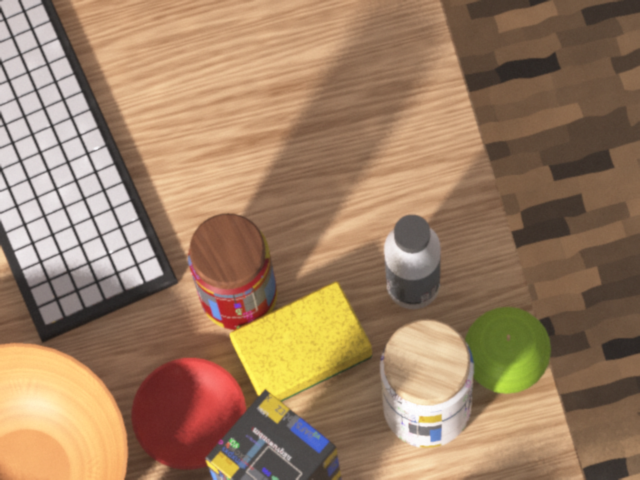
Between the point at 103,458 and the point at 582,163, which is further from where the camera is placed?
the point at 582,163

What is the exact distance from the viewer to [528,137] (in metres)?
2.954

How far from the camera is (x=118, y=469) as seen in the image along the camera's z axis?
2051mm

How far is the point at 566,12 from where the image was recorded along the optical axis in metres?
3.002

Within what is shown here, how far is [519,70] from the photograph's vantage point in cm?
298.1

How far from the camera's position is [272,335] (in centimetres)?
209.4

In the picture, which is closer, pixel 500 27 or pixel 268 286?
pixel 268 286

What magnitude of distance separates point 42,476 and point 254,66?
1.371 ft

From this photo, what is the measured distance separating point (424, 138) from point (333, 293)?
176 millimetres

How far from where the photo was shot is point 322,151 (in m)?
2.179

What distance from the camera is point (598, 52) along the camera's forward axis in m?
2.984

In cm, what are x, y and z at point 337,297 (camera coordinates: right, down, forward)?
(1.5, 5.0, 210.2)

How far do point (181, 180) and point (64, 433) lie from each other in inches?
9.89

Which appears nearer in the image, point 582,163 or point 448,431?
point 448,431

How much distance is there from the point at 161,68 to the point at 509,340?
420 mm

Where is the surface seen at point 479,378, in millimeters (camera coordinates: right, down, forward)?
(135, 117, 2065)

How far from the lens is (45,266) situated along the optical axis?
2139 mm
